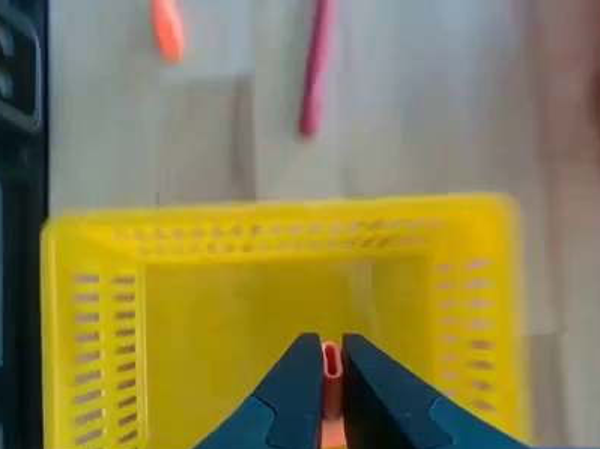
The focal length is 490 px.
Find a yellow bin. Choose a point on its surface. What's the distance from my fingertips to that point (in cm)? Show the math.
Where the fingertips would meet: at (337, 354), depth ≈ 10.9 cm
Yellow bin: at (100, 361), depth ≈ 18.0 cm
Forward = object depth - fingertip depth = 18.0 - 10.9 = 7.1 cm
Right of the fingertips ≈ -8.1 cm
Down from the fingertips ≈ 1.5 cm
Total distance = sqrt(forward^2 + right^2 + down^2) = sqrt(7.1^2 + (-8.1)^2 + 1.5^2) = 10.9 cm
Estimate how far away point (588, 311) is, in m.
0.204
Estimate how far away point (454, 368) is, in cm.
19.5
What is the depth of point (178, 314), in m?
0.210
